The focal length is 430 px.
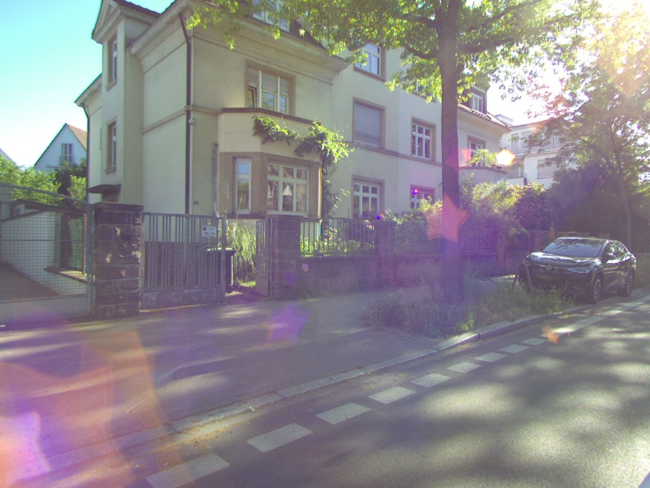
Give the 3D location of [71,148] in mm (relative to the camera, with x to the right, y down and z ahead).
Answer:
(-31410, -11460, 53823)

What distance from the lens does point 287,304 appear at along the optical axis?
8.57 metres

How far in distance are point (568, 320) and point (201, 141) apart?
35.8 ft

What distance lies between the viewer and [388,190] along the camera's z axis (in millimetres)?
19303

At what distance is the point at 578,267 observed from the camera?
1041cm

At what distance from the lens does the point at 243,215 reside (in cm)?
1336

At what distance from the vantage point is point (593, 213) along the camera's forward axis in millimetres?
25113

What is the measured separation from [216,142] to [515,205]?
14.4 metres

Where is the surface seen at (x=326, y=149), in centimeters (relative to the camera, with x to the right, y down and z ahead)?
(6, -313, 1469)

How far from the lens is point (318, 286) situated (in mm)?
9992

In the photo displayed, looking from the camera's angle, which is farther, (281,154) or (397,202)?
(397,202)

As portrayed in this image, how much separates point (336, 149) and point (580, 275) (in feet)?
28.2

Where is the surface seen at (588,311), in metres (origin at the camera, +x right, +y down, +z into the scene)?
(5.69, 1.41, 9.13)

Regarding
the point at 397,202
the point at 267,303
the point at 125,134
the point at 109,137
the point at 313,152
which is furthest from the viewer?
the point at 397,202

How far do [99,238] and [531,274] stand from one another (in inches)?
388

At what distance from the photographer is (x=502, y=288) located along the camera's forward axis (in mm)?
9949

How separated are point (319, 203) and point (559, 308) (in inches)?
343

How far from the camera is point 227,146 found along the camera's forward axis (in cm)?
1339

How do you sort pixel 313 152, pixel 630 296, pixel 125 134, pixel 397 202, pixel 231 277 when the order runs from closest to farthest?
pixel 231 277 < pixel 630 296 < pixel 313 152 < pixel 125 134 < pixel 397 202

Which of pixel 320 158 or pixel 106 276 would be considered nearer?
pixel 106 276

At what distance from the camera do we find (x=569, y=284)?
8792mm

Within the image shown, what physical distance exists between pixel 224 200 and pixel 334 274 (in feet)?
16.0

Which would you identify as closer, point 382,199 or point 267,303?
point 267,303
